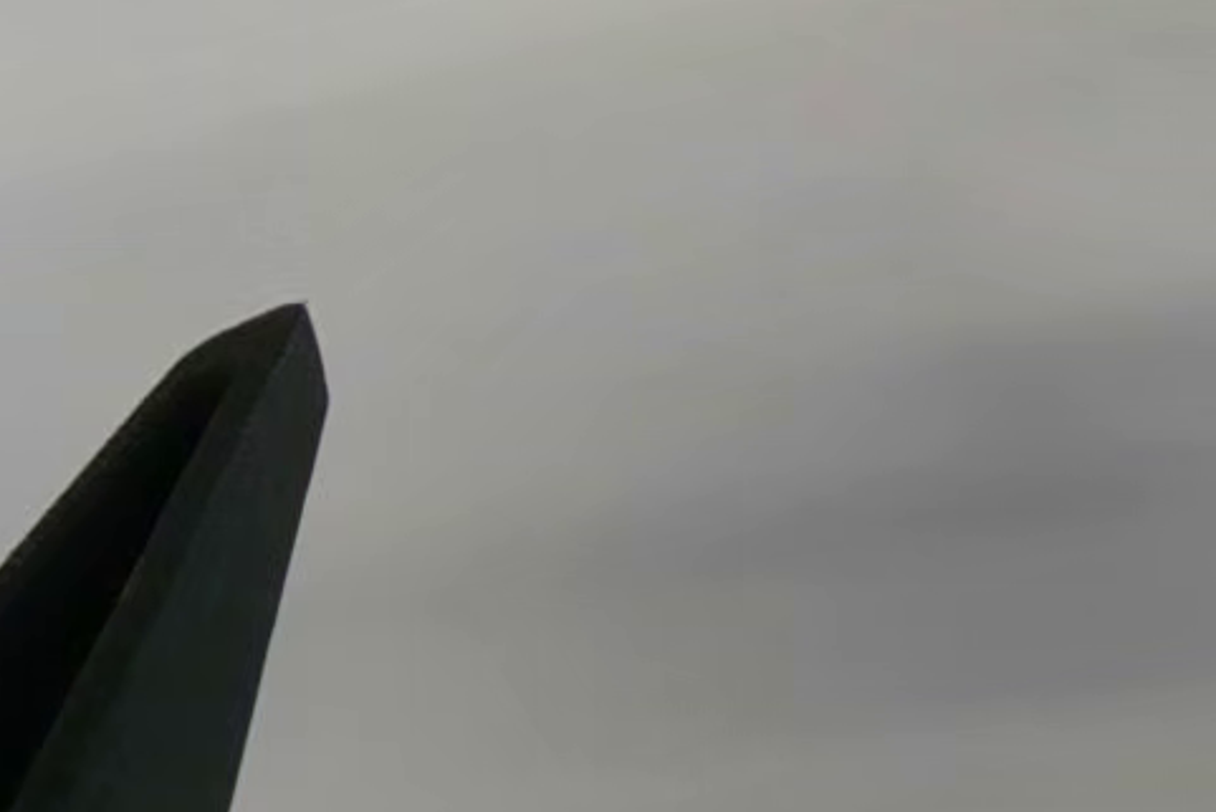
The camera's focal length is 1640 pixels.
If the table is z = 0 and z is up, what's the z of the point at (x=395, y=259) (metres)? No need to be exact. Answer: About 0.00 m.
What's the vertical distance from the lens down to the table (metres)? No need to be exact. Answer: About 0.21 m.
